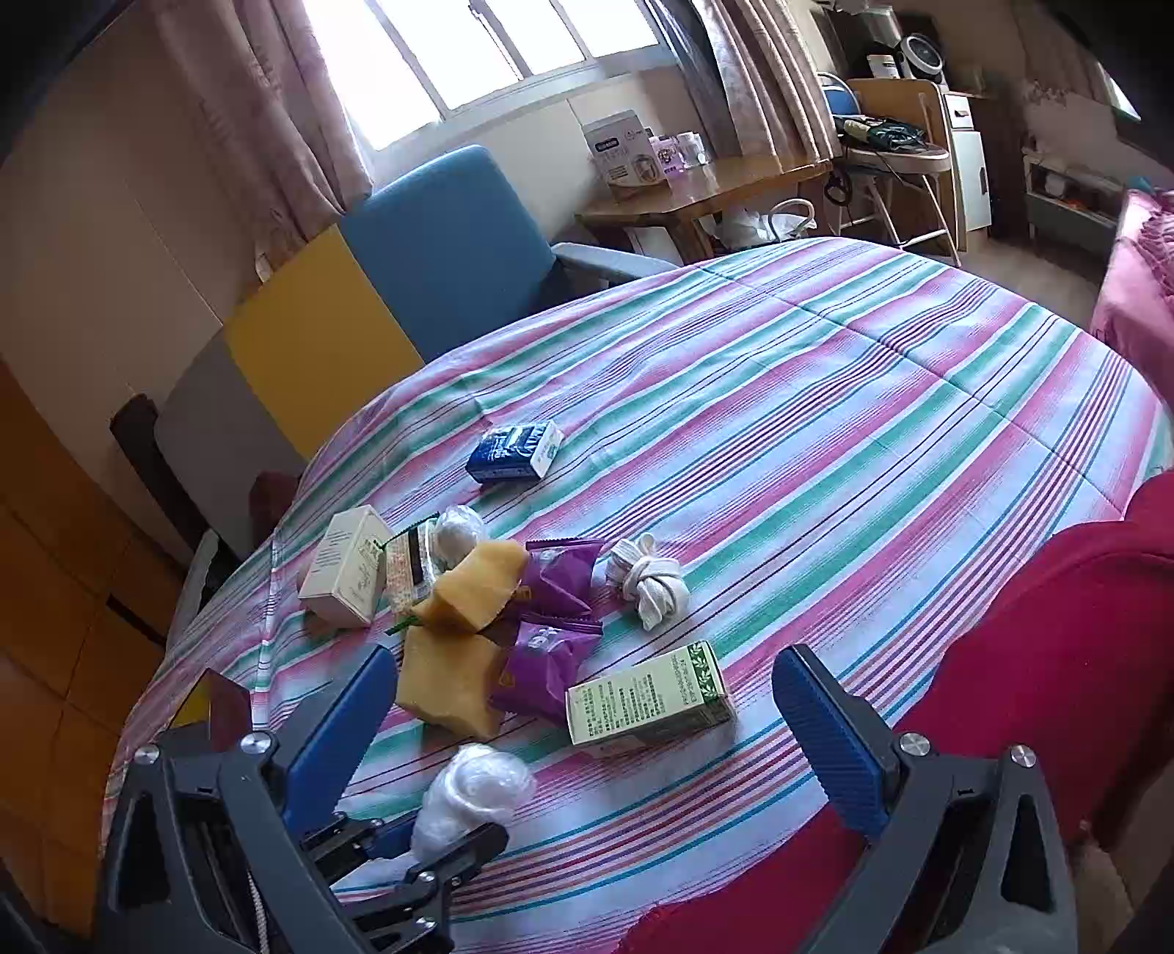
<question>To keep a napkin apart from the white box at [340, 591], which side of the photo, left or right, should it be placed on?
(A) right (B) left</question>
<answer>(A)</answer>
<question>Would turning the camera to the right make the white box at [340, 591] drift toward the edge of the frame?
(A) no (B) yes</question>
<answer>(B)</answer>
